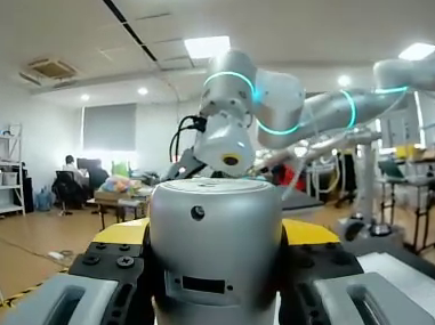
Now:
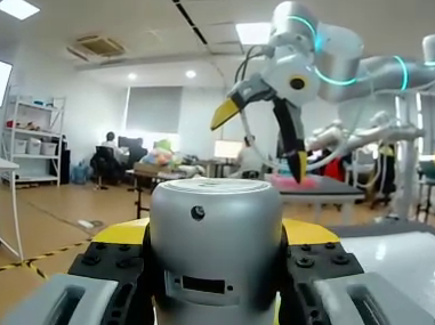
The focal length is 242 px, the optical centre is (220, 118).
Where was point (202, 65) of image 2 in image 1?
[153, 81]
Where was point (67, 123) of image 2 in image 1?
[26, 150]
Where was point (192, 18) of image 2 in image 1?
[140, 37]
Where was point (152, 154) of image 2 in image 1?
[110, 181]
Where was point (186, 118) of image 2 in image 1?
[142, 134]
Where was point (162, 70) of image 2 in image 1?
[114, 89]
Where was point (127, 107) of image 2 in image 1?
[83, 128]
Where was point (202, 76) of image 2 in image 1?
[154, 92]
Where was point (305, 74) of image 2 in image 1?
[238, 151]
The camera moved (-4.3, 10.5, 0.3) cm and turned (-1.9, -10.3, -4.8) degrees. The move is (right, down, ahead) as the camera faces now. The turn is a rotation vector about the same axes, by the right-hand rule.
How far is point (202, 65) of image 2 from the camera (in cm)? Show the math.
Match in image 1: (153, 81)
Lens distortion: small
Corrected for the turn = (153, 81) rotated by (1.9, 10.3, 4.8) degrees = (201, 70)
Shift in y = 70 - 65 = 5 px, too small to triangulate
Depth by eye ~ 434.7 cm
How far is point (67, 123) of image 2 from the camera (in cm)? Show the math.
Match in image 1: (26, 150)
Lens distortion: too large to triangulate
Depth by eye ~ 436.0 cm
